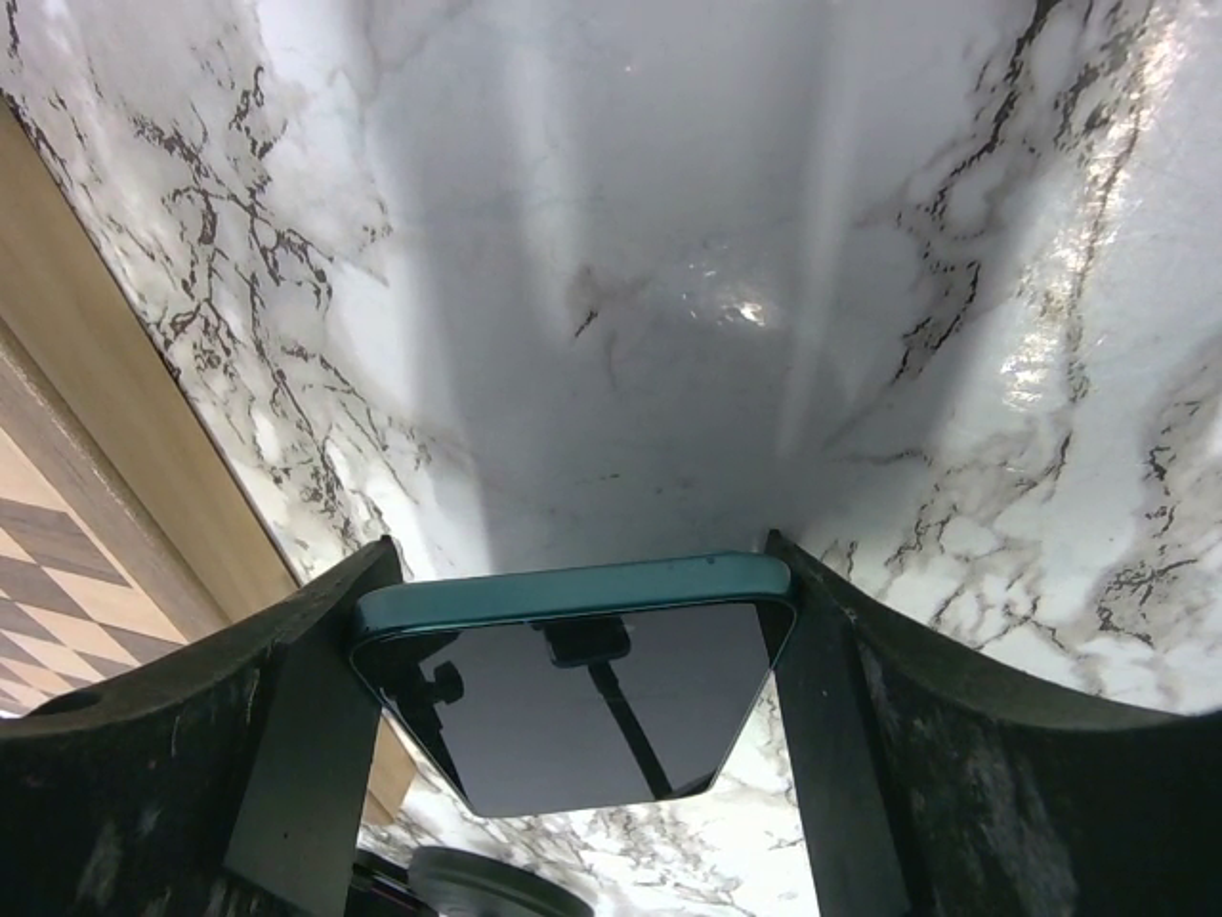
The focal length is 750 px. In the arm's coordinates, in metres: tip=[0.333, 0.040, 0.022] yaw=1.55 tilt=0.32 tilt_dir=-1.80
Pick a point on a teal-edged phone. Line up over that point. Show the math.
Teal-edged phone: at (575, 698)
Going straight down, the gripper lands at: (585, 561)
Error right in the image ≈ 0.005 m
Error up in the image ≈ -0.014 m
Image right, in the arm's axes = (cos(yaw), sin(yaw)) = (cos(1.55), sin(1.55)) = (0.021, 1.000)
Image up, in the arm's axes = (-sin(yaw), cos(yaw)) = (-1.000, 0.021)
Move = error right · image right + error up · image up = 0.005 · (0.021, 1.000) + (-0.014) · (-1.000, 0.021) = (0.014, 0.005) m
Goal = tip + move = (0.333, 0.040) + (0.014, 0.005) = (0.347, 0.045) m
Distance to move = √(0.014² + 0.005²) = 0.015 m
Lined up before moving (within 0.02 m)? 0.015 < 0.02, so yes
